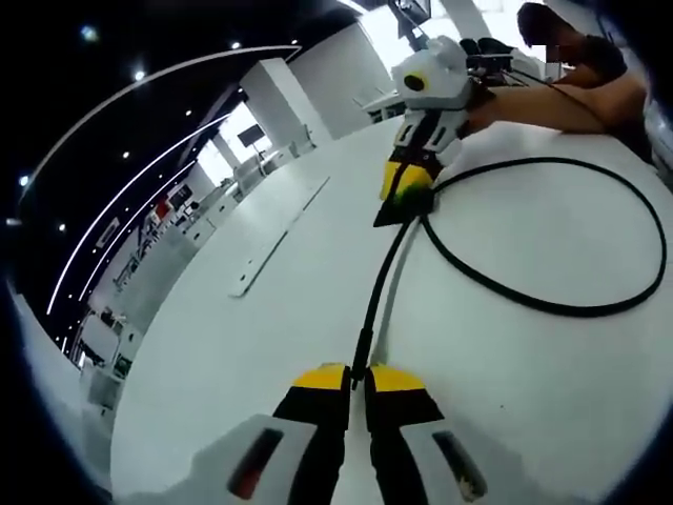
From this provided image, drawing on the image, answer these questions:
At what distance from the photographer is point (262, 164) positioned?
252.2cm

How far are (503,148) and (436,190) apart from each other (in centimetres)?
13.3

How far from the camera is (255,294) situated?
0.25 metres

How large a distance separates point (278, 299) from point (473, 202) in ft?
0.71

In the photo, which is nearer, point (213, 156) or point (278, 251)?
point (278, 251)

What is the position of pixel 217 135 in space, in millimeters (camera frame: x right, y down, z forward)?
(-4404, -3954, 5287)

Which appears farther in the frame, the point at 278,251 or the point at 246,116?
the point at 246,116

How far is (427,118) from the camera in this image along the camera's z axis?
20.5 centimetres

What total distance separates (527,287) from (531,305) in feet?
0.05

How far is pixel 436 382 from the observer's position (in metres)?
0.10

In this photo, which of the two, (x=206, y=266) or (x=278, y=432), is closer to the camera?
(x=278, y=432)

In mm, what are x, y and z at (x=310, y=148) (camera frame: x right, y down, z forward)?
(-687, -1726, 3146)

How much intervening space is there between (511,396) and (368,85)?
5.20 meters

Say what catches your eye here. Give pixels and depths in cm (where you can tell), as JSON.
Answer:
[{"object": "white desk", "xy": [210, 358], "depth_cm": 20.6}, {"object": "charging cable", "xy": [547, 306]}]

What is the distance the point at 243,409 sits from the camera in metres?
0.14

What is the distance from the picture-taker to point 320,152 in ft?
2.40

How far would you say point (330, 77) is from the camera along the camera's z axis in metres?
3.70

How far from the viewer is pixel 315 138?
3.74 metres
